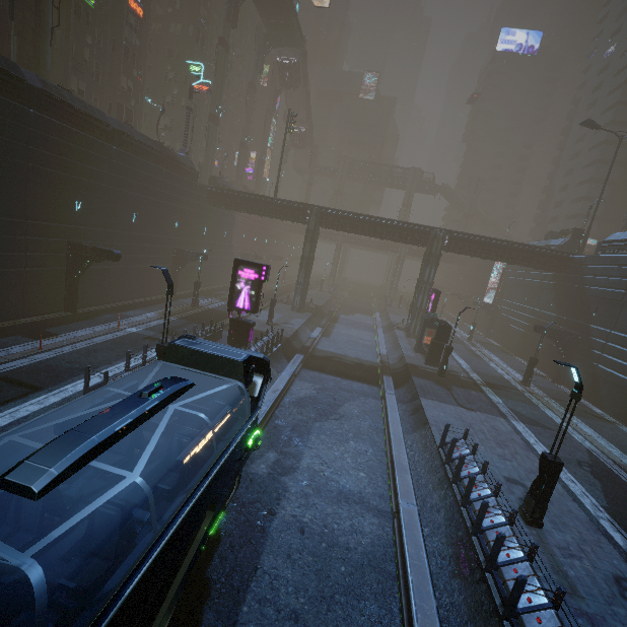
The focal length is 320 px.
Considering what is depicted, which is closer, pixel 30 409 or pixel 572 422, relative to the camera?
pixel 30 409

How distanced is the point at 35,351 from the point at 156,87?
4520 cm

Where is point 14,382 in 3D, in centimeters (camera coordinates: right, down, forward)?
(-1213, 282, 1313)

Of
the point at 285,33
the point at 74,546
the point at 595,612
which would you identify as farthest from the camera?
the point at 285,33

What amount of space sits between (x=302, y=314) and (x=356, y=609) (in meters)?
30.7

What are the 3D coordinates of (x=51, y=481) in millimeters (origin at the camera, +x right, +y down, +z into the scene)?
(-3072, 1966, 3784)

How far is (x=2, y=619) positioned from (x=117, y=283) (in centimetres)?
2720

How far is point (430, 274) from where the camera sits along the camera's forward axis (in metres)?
36.5

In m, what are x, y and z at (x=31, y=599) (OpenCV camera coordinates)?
(-3.57, 3.62, 4.09)

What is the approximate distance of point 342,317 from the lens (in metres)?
47.0

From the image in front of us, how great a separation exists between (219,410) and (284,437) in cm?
809

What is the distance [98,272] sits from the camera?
81.1ft

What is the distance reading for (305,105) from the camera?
63.0 metres

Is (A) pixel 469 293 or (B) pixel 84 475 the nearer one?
(B) pixel 84 475

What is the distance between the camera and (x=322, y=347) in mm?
30228

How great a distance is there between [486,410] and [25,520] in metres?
21.8

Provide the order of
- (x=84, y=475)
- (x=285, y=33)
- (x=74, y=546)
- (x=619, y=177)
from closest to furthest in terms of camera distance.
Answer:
(x=74, y=546) < (x=84, y=475) < (x=285, y=33) < (x=619, y=177)

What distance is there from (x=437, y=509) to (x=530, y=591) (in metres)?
4.47

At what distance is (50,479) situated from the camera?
3788 mm

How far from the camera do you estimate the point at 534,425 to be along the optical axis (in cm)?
1938

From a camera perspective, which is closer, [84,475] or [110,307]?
[84,475]

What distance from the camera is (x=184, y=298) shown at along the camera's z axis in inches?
1323

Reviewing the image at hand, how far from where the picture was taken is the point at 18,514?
4.54m
